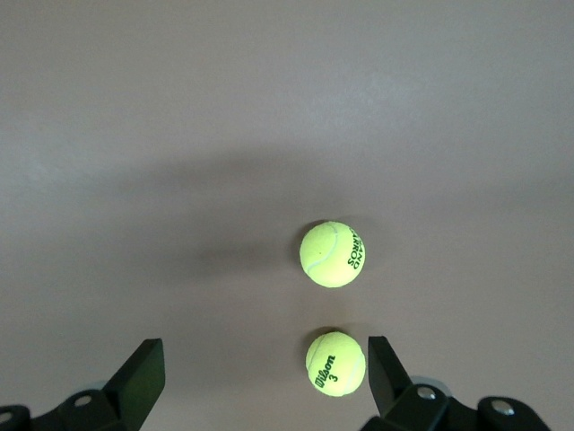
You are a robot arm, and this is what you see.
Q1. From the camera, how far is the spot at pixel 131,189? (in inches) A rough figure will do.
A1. 15 inches

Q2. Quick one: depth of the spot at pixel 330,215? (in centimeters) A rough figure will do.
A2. 39 centimeters

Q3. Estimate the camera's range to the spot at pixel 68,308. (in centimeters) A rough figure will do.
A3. 42 centimeters

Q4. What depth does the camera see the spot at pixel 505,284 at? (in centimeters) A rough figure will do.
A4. 40 centimeters

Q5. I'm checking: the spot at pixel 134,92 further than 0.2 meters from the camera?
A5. yes

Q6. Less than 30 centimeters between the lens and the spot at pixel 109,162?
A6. no

